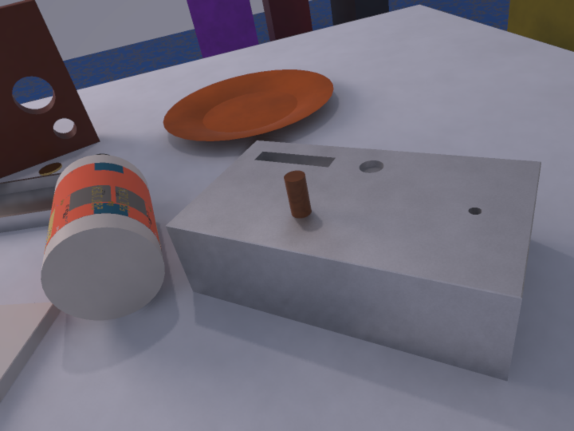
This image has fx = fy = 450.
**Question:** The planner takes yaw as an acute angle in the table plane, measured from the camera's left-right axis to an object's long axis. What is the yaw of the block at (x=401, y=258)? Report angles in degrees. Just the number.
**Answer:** 28

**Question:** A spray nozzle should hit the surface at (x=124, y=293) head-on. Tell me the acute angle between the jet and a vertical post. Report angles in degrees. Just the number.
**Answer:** 90

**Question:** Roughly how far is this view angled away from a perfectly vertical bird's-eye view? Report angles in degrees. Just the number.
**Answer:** 55

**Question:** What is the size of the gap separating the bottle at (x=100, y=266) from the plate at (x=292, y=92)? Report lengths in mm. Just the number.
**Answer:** 80

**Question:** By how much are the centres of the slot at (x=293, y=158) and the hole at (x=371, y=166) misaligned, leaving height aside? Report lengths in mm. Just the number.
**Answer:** 52

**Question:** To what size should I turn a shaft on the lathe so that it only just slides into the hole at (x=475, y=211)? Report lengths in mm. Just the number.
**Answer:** 6

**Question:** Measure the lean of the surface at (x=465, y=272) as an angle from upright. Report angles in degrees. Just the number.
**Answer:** 90

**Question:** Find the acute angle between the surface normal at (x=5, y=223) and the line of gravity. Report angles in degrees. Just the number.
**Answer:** 90

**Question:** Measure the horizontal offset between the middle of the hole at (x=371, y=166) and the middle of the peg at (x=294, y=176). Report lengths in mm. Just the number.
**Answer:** 55

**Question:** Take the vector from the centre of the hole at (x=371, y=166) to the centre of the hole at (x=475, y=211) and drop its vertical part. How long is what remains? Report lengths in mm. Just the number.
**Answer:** 68

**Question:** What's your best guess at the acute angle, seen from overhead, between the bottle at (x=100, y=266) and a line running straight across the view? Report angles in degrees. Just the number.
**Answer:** 70

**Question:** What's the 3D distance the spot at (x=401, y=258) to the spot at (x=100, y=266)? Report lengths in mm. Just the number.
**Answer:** 163

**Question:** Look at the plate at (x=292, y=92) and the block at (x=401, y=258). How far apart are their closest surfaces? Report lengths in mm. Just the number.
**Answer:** 91

